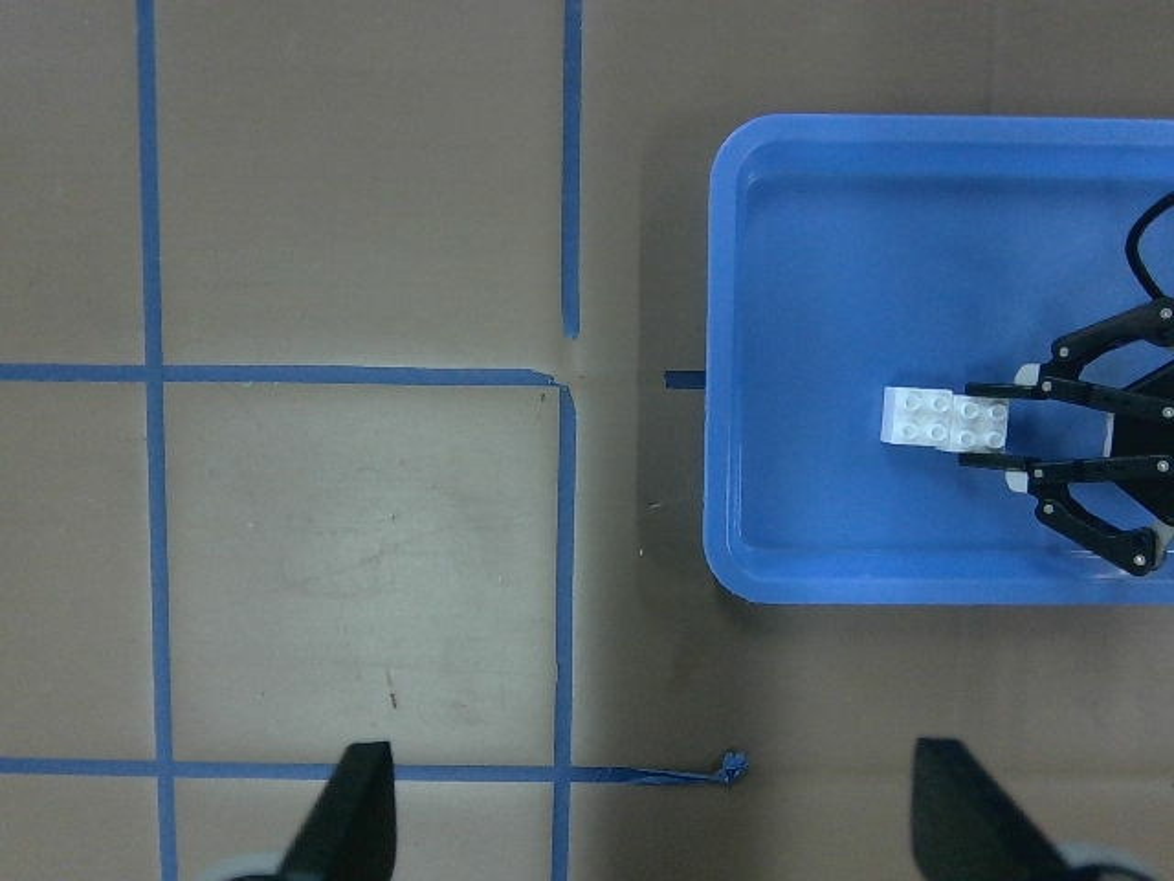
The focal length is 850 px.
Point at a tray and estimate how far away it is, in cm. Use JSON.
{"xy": [736, 368], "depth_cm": 49.2}
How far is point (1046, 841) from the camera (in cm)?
11.3
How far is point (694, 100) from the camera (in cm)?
48.3
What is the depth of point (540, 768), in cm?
51.7
